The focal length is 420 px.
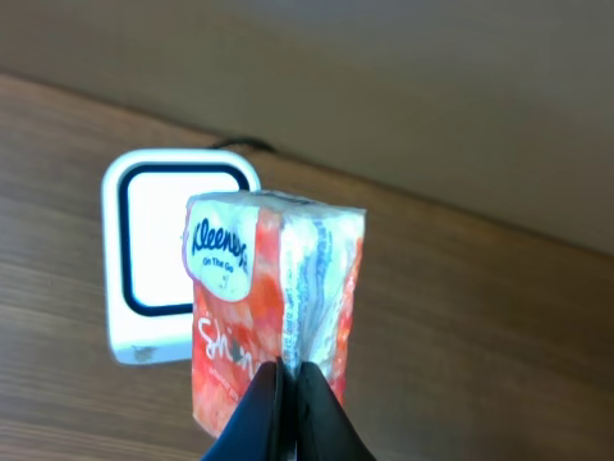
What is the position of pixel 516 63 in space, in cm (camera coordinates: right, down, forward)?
(11.8, -9.5, 23.8)

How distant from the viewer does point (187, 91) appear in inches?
11.94

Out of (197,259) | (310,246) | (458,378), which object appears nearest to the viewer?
(310,246)

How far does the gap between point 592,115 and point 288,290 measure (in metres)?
0.270

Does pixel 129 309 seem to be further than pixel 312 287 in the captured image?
Yes

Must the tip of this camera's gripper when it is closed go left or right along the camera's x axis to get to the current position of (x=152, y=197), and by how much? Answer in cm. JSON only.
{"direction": "left", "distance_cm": 8.2}

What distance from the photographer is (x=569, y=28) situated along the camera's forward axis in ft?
0.700

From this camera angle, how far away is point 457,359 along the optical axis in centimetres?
35.3

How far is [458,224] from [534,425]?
18.2 cm

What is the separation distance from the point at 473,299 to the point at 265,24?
288mm

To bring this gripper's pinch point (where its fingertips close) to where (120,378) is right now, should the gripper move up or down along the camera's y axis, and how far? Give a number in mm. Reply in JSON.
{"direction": "down", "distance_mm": 63}

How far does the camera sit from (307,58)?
257 mm

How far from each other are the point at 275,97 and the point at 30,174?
186 millimetres

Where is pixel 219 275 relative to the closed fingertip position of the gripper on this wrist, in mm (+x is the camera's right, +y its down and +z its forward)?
(-19, -23, 12)

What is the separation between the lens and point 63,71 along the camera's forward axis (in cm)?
30.0

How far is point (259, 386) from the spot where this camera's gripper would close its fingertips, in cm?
1.8

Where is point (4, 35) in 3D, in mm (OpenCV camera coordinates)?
(-207, -134, 272)

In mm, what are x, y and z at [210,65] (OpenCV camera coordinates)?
(-65, -111, 275)

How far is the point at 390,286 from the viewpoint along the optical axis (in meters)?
0.355

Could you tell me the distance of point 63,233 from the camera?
28.5cm

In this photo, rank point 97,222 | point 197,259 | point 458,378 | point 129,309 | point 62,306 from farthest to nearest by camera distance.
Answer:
point 458,378
point 97,222
point 62,306
point 129,309
point 197,259

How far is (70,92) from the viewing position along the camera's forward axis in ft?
1.051

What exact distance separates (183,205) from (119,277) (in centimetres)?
5.3

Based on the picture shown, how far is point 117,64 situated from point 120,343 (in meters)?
0.193

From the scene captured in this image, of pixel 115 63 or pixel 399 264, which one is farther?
pixel 399 264

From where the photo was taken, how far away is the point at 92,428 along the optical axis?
253 millimetres

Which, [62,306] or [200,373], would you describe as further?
[62,306]
